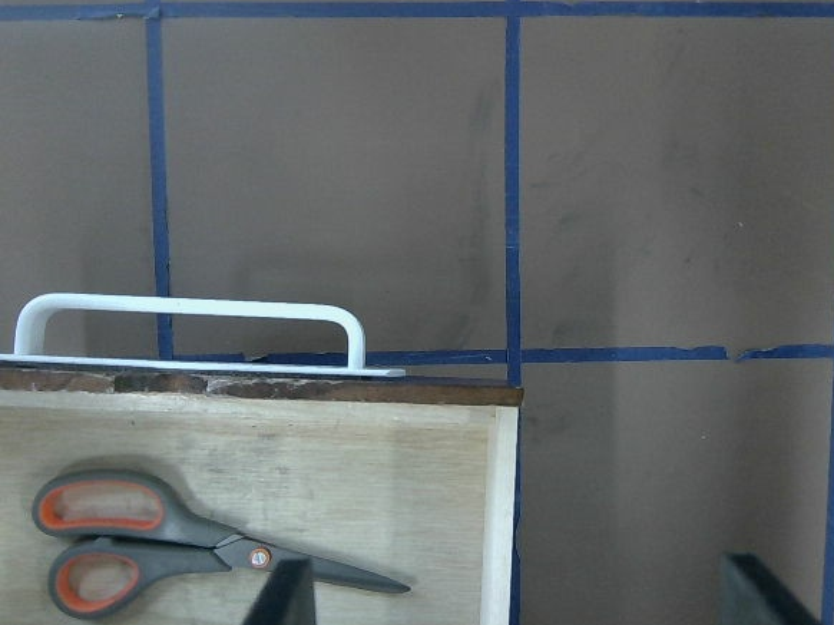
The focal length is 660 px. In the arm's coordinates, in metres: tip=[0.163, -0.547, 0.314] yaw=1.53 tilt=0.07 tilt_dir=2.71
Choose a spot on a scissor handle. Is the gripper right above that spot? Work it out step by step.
Scissor handle: pixel (83, 503)
Going straight down, the gripper lands at: (475, 422)
Offset right in the picture ~ -0.207 m
Offset up in the picture ~ -0.037 m
Picture right, in the arm's axes = (cos(yaw), sin(yaw)) = (cos(1.53), sin(1.53)) = (0.041, 0.999)
Picture up, in the arm's axes = (-sin(yaw), cos(yaw)) = (-0.999, 0.041)
Move = offset right * picture right + offset up * picture up = -0.207 * (0.041, 0.999) + (-0.037) * (-0.999, 0.041) = (0.028, -0.208) m
Target = tip + move = (0.163, -0.547) + (0.028, -0.208) = (0.191, -0.755) m
Distance to move = sqrt(0.028**2 + (-0.208)**2) = 0.210 m
Lined up (within 0.02 m)? 0.210 >= 0.02, so no
